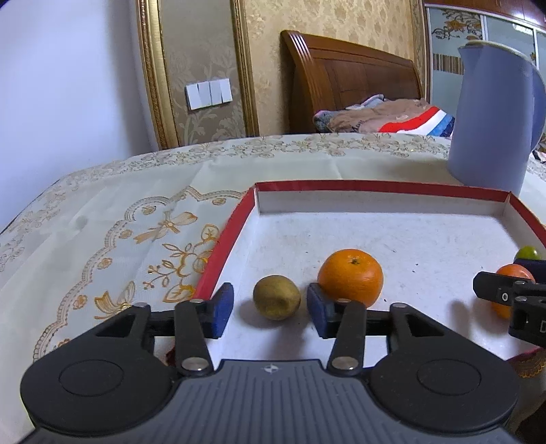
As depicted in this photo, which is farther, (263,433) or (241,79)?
(241,79)

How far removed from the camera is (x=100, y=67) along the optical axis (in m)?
0.554

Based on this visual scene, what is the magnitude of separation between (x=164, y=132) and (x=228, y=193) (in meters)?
0.556

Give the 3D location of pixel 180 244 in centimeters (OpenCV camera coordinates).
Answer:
(-8.7, 1.6, 23.7)

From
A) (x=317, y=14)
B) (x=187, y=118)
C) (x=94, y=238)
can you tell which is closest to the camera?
(x=94, y=238)

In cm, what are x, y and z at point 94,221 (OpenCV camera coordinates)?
(-24.3, -0.9, 29.4)

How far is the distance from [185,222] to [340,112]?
992mm

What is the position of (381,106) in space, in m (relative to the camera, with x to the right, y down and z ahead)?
(0.597, -0.649, 1.171)

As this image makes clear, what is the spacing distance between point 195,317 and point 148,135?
852mm

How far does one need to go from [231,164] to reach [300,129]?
0.801 metres

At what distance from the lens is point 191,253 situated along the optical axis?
22.5cm

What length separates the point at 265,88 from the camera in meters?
0.962

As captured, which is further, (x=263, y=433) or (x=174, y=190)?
(x=174, y=190)

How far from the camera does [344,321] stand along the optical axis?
0.084 m

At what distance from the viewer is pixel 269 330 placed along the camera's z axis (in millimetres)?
154

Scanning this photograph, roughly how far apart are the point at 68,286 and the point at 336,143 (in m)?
0.470

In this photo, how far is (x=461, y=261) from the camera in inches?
6.97

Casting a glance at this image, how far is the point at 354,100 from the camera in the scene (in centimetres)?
121.2

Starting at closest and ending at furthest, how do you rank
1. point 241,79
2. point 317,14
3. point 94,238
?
1. point 94,238
2. point 241,79
3. point 317,14

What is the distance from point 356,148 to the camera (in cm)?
42.4

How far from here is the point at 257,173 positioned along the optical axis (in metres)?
0.359

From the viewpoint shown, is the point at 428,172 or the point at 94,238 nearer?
the point at 94,238

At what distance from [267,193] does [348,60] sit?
1.323 m
